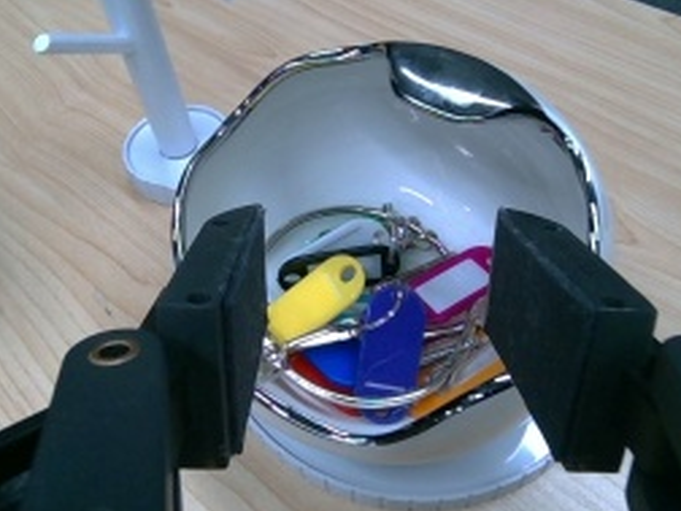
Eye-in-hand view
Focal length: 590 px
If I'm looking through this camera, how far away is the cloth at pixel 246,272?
No cloth in view, so I can't say.
Locate a silver-rimmed white bowl and estimate the distance from the camera (centimetres).
463,79, 16.6 cm
